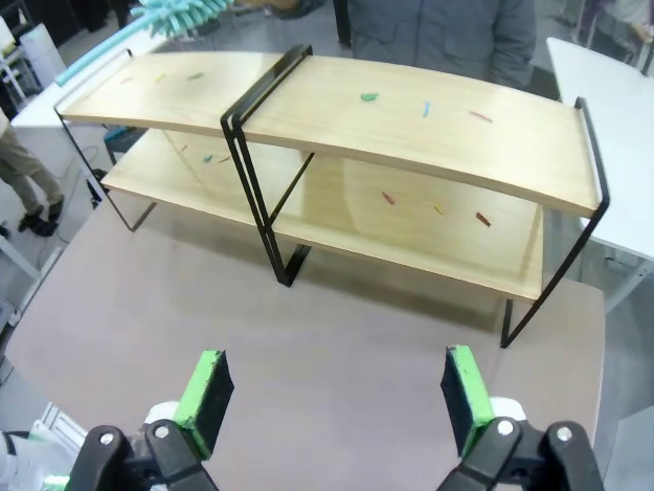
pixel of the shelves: (413, 120)
